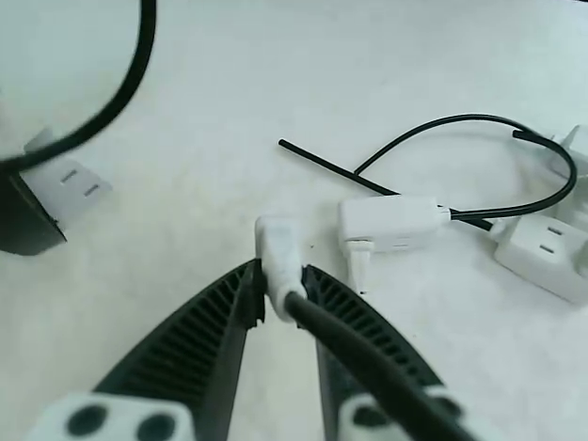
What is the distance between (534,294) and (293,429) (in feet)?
0.447

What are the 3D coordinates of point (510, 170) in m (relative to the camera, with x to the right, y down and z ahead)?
(0.130, -0.030, 0.259)

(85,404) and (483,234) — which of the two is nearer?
(85,404)

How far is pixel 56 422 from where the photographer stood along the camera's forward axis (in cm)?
7.1

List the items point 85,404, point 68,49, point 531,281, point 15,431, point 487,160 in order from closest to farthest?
point 85,404, point 15,431, point 531,281, point 487,160, point 68,49

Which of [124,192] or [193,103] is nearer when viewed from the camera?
[124,192]

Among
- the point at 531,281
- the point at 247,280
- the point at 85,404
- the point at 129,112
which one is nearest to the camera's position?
the point at 85,404

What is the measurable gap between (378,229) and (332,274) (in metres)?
0.037

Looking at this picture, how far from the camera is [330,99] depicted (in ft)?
0.977

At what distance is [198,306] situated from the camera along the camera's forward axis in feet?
0.364

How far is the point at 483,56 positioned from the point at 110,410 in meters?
0.330

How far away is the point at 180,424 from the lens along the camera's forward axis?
0.237ft

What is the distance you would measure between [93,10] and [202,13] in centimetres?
10.0

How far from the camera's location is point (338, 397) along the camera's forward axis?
0.082 m

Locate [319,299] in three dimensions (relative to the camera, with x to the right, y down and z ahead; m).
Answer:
(0.007, 0.021, 0.114)

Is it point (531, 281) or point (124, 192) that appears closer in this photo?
point (531, 281)

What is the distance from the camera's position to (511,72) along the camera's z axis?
30.4 centimetres

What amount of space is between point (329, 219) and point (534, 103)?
16.5 cm

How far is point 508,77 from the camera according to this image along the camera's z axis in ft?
0.989

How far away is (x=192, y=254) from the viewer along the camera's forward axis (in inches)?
9.41

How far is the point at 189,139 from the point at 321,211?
0.343 feet

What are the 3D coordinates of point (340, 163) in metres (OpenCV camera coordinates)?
(0.029, -0.036, 0.268)

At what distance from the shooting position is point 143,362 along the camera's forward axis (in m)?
0.089
